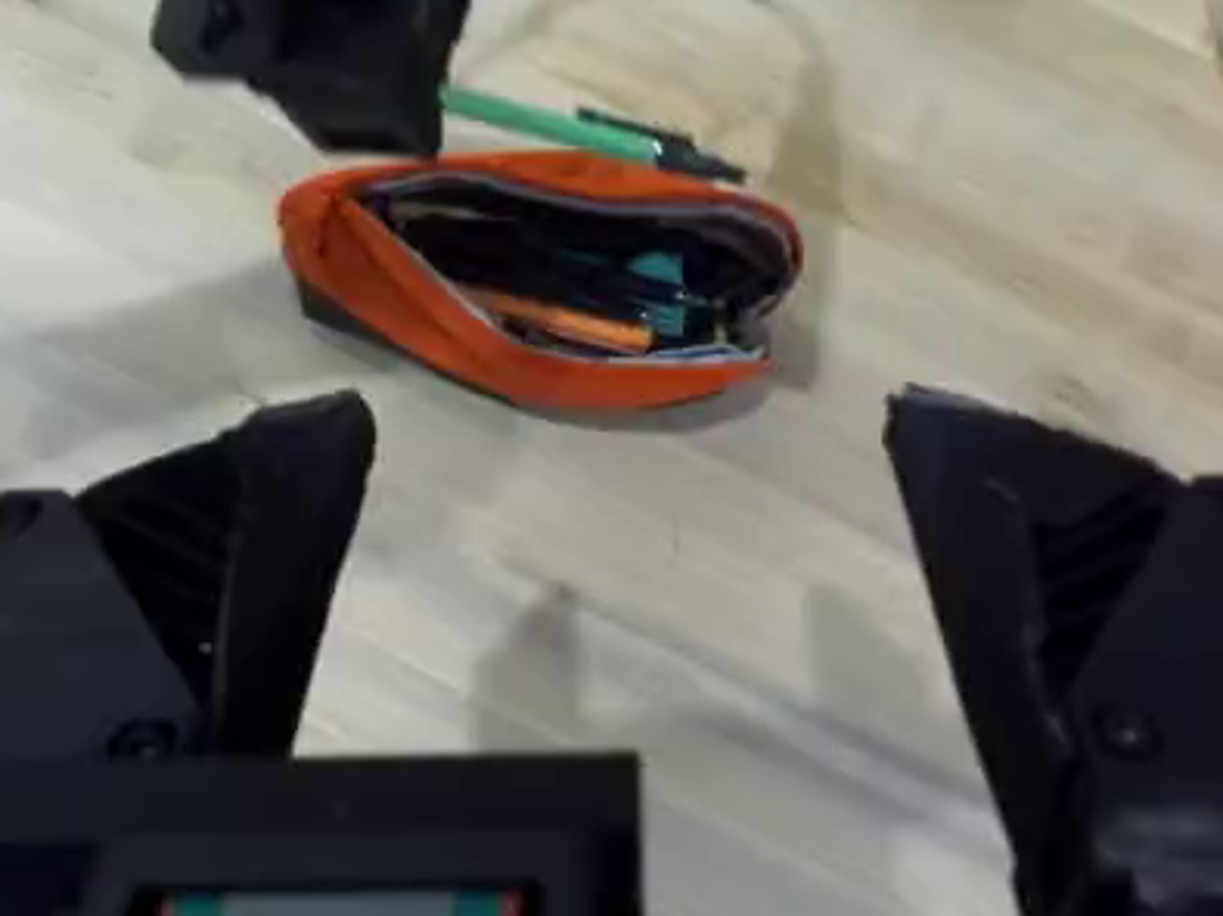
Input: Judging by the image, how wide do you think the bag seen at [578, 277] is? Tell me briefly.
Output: Close to 108 mm.
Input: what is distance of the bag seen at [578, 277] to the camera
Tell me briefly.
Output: About 518 mm.
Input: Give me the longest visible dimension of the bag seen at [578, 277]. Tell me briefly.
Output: Best guess, 220 mm.
